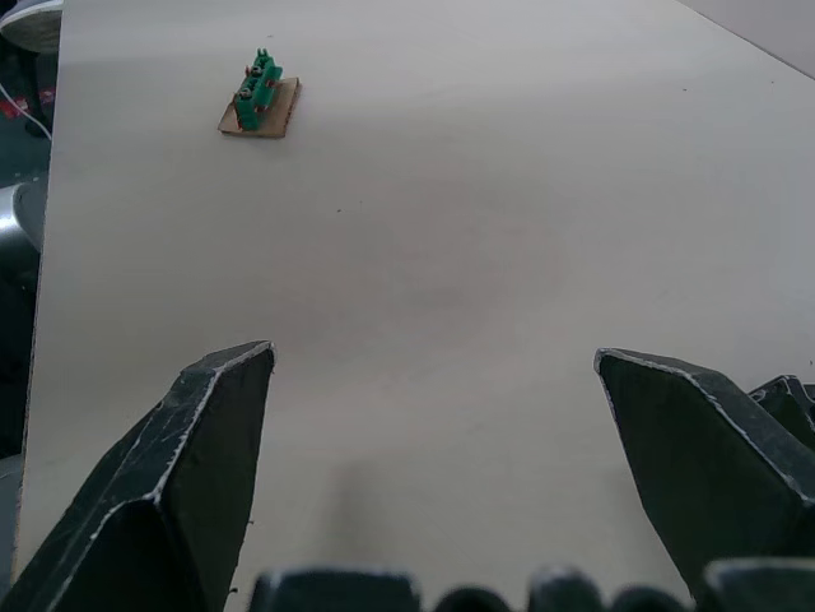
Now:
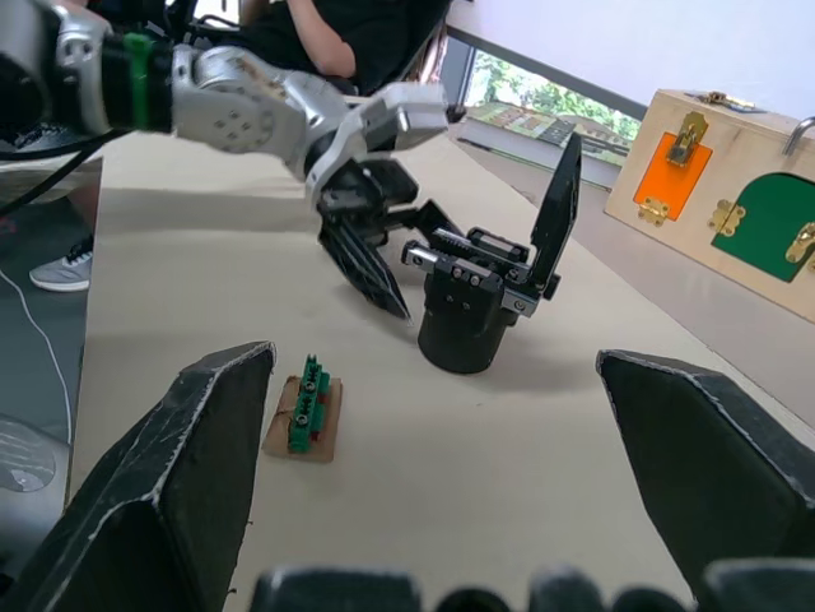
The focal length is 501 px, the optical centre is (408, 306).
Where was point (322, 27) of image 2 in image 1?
out of view
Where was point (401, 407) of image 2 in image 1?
[358, 95]
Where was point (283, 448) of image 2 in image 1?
[235, 127]
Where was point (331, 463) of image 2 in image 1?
[281, 136]
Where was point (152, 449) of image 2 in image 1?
on the gripper
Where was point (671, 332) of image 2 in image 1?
[687, 22]
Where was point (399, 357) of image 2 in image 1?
[362, 59]
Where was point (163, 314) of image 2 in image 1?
[130, 44]
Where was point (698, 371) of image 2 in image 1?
on the gripper
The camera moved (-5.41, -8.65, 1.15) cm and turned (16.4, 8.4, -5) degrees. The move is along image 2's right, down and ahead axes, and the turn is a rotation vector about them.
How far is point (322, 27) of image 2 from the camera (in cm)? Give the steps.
Same point in image 1: out of view, so can't triangulate
Estimated depth ≈ 119.9 cm
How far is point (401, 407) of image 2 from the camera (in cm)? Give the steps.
Same point in image 1: (358, 95)
Lens distortion: small
With the camera's turn undone = (358, 95) rotated by (-16.4, -8.4, 5) degrees = (300, 240)
Disparity in y = 240 - 407 = -167 px
Pixels from centre = 240 - 306 = -66 px
Depth = (focal length · move down - pixels from centre · move ahead) / disparity = (501 · (-8.65) - (-66) · 1.15) / (-167) = (-4333.65 - (-75.9)) / (-167) = -4257.75 / (-167) = 25.5 cm
